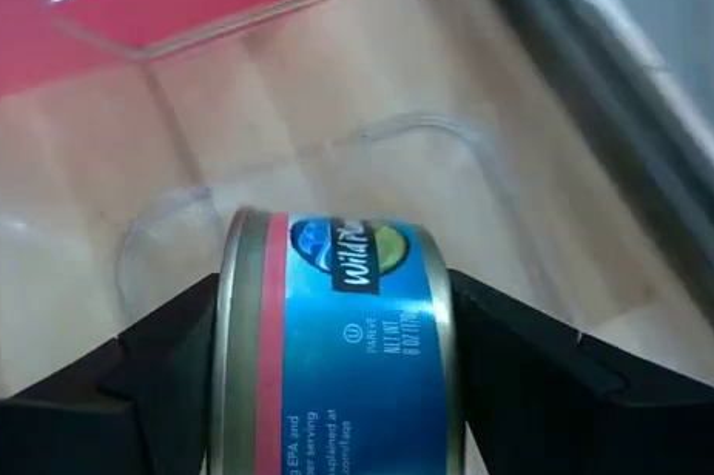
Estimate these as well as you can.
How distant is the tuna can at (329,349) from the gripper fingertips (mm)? 26
